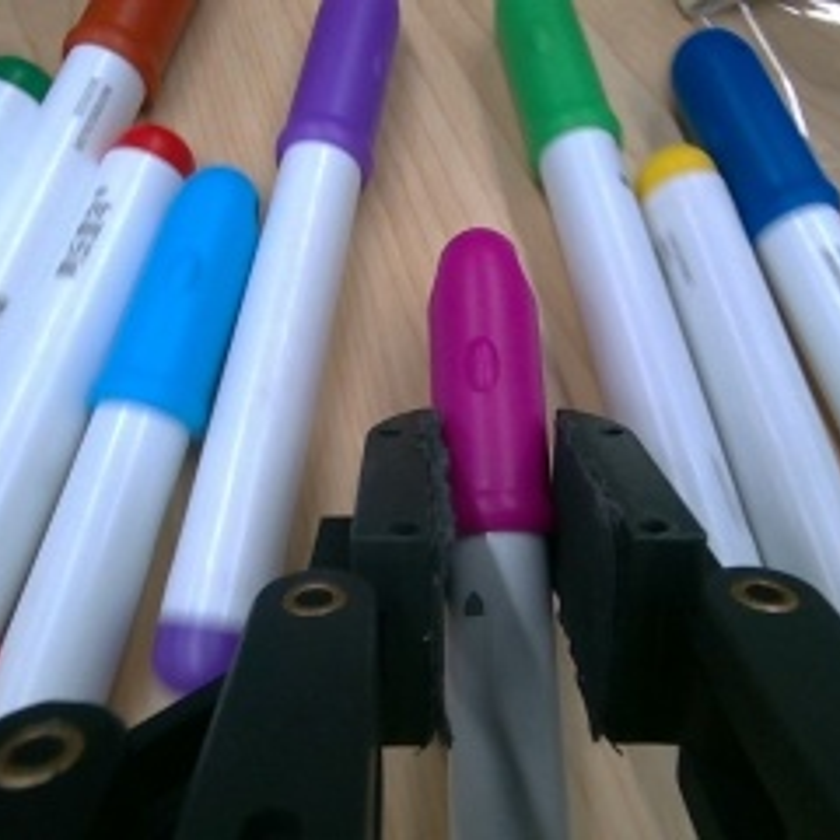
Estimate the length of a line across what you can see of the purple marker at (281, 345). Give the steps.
Physical span ≈ 1.3 cm
Edge pixels: (237, 334), (322, 355)
Apparent span = √((322 − 237)² + (355 − 334)²) = 88 px
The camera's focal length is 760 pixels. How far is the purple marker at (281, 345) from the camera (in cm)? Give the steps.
Depth = focal length × physical span ÷ apparent span = 760 × 1.3 ÷ 88 = 11.2 cm
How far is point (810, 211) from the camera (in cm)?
12.6
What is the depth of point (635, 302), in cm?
11.9
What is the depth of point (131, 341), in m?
0.113
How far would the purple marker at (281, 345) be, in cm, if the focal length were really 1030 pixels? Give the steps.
Depth = focal length × physical span ÷ apparent span = 1030 × 1.3 ÷ 88 = 15.2 cm
